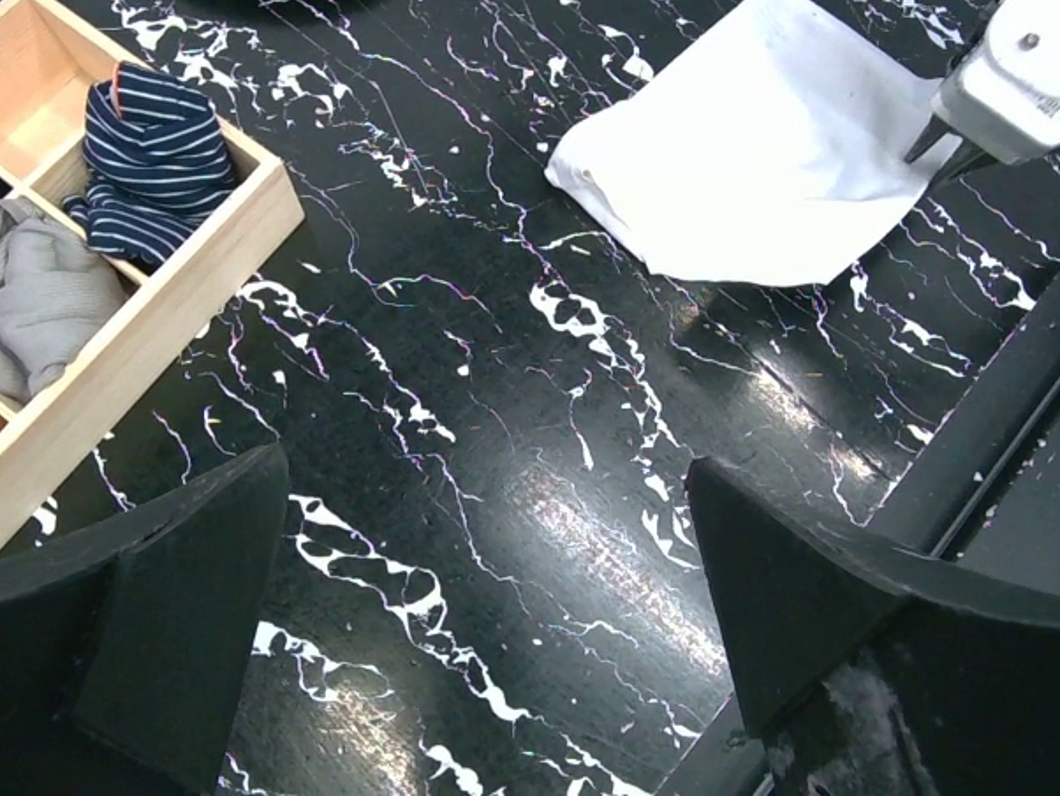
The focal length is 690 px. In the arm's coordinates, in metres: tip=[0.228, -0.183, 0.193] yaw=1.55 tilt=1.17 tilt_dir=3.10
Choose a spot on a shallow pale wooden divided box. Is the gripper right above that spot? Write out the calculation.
Shallow pale wooden divided box: at (14, 78)
Spot straight below the gripper: (471, 535)
Offset right in the image ≈ -0.236 m
Offset up in the image ≈ 0.217 m
Image right, in the arm's axes = (cos(yaw), sin(yaw)) = (cos(1.55), sin(1.55)) = (0.021, 1.000)
Image up, in the arm's axes = (-sin(yaw), cos(yaw)) = (-1.000, 0.021)
Move = offset right × image right + offset up × image up = -0.236 × (0.021, 1.000) + 0.217 × (-1.000, 0.021) = (-0.222, -0.231) m
Goal = tip + move = (0.228, -0.183) + (-0.222, -0.231) = (0.006, -0.414) m
Distance to move = √((-0.222)² + (-0.231)²) = 0.320 m
Lined up (within 0.02 m)? 0.320 ≥ 0.02, so no
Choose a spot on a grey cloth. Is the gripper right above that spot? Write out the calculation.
Grey cloth: at (27, 298)
Spot straight below the gripper: (471, 535)
Offset right in the image ≈ -0.187 m
Offset up in the image ≈ 0.087 m
Image right, in the arm's axes = (cos(yaw), sin(yaw)) = (cos(1.55), sin(1.55)) = (0.021, 1.000)
Image up, in the arm's axes = (-sin(yaw), cos(yaw)) = (-1.000, 0.021)
Move = offset right × image right + offset up × image up = -0.187 × (0.021, 1.000) + 0.087 × (-1.000, 0.021) = (-0.091, -0.185) m
Goal = tip + move = (0.228, -0.183) + (-0.091, -0.185) = (0.137, -0.368) m
Distance to move = √((-0.091)² + (-0.185)²) = 0.206 m
Lined up (within 0.02 m)? 0.206 ≥ 0.02, so no
